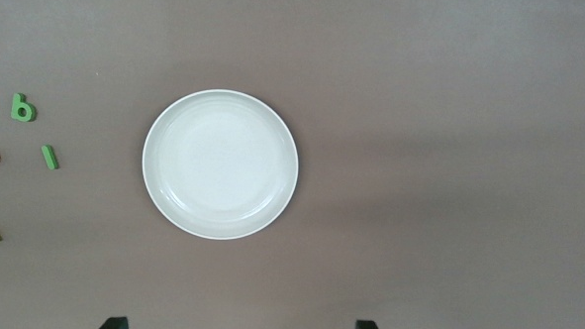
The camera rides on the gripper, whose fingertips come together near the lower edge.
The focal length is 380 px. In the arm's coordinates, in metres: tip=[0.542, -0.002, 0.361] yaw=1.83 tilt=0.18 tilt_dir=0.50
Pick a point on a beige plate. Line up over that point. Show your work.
Beige plate: at (221, 164)
Where the gripper would land: (247, 157)
Error right in the image ~ -0.035 m
Error up in the image ~ -0.008 m
Image right, in the arm's axes = (cos(yaw), sin(yaw)) = (cos(1.83), sin(1.83)) = (-0.256, 0.967)
Image up, in the arm's axes = (-sin(yaw), cos(yaw)) = (-0.967, -0.256)
Move = error right * image right + error up * image up = -0.035 * (-0.256, 0.967) + (-0.008) * (-0.967, -0.256) = (0.017, -0.032) m
Target = tip + move = (0.542, -0.002) + (0.017, -0.032) = (0.559, -0.034) m
Length of the move = sqrt(0.017**2 + (-0.032)**2) = 0.036 m
Lined up before moving (within 0.02 m)? 0.036 >= 0.02, so no
